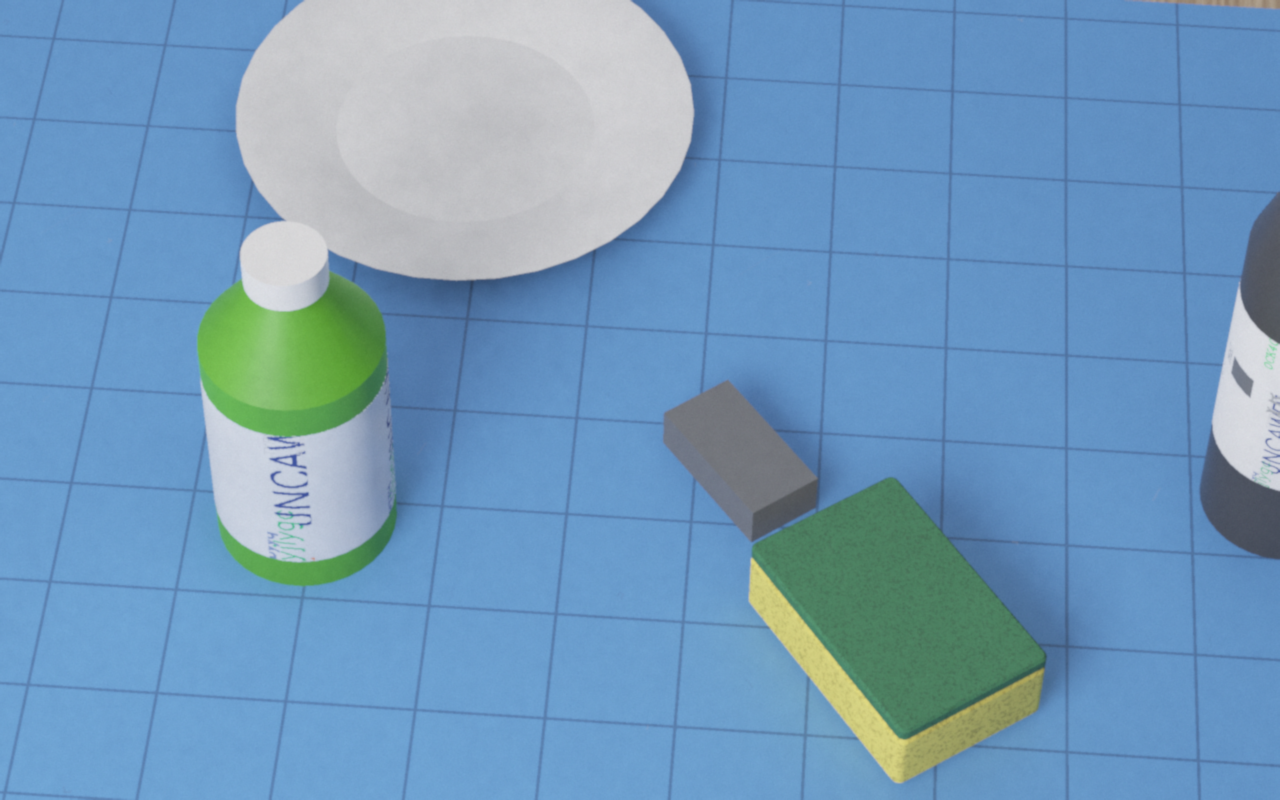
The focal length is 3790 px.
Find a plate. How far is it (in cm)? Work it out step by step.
Location: (464, 129)
Endpoints: (238, 140), (689, 140)
Size in pixels = 689 − 238 = 451 px
Real size ≈ 18.1 cm
Depth = focal length × real size / size in pixels = 3790 × 18.1 / 451 = 152.1 cm
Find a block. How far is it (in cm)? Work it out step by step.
Location: (740, 460)
Endpoints: (687, 400), (792, 519)
Size in pixels = √((792 − 687)² + (519 − 400)²) = 159 px
Real size ≈ 6.2 cm
Depth = focal length × real size / size in pixels = 3790 × 6.2 / 159 = 147.8 cm
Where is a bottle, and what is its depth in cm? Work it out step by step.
Location: (298, 413)
Endpoints: (204, 410), (389, 397)
Size in pixels = √((389 − 204)² + (410 − 397)²) = 185 px
Real size ≈ 6.5 cm
Depth = focal length × real size / size in pixels = 3790 × 6.5 / 185 = 133.2 cm
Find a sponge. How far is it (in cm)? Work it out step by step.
Location: (896, 629)
Endpoints: (808, 516), (985, 737)
Size in pixels = √((985 − 808)² + (737 − 516)²) = 283 px
Real size ≈ 10.3 cm
Depth = focal length × real size / size in pixels = 3790 × 10.3 / 283 = 137.9 cm
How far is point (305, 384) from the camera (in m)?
1.317
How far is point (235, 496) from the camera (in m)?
1.369
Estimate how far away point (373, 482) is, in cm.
137.2
